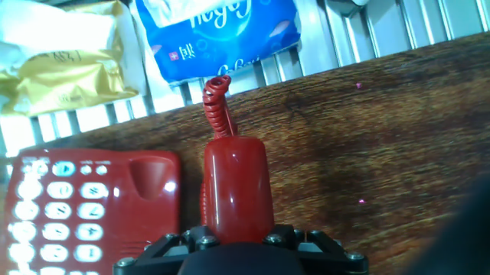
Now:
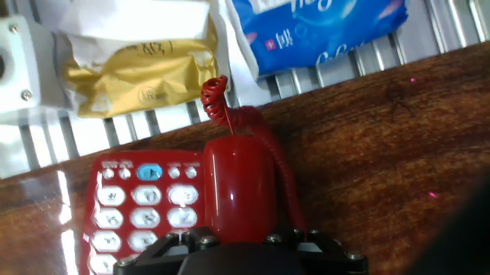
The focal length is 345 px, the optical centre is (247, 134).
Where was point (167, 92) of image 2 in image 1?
[80, 95]
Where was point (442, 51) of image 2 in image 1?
[338, 66]
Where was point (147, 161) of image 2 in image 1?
[62, 158]
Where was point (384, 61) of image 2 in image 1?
[285, 73]
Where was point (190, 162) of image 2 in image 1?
[101, 160]
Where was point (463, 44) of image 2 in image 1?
[357, 60]
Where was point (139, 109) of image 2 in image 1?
[58, 110]
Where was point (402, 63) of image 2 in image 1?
[301, 76]
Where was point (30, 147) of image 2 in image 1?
out of view
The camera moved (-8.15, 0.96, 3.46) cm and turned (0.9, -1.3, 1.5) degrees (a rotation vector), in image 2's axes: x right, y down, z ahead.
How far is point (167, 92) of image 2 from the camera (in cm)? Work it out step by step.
Match in image 1: (80, 95)
Lens distortion: small
Without the rotation = (80, 95) rotated by (-0.9, 1.3, -1.5) degrees = (89, 105)
Disparity in x = 89 - 167 = -78 px
Pixels from centre = 89 - 247 = -158 px
Depth = (focal length · move right - pixels from centre · move ahead) / disparity = (345 · (-8.15) - (-158) · 3.46) / (-78) = (-2811.75 - (-546.68)) / (-78) = -2265.07 / (-78) = 29.0 cm
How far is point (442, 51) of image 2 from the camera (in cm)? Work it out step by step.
Match in image 1: (338, 66)
Lens distortion: small
Without the rotation = (338, 66) rotated by (-0.9, 1.3, -1.5) degrees = (344, 69)
Disparity in x = 344 - 442 = -98 px
Pixels from centre = 344 - 247 = 97 px
Depth = (focal length · move right - pixels from centre · move ahead) / disparity = (345 · (-8.15) - 97 · 3.46) / (-98) = (-2811.75 - 335.62) / (-98) = -3147.37 / (-98) = 32.1 cm
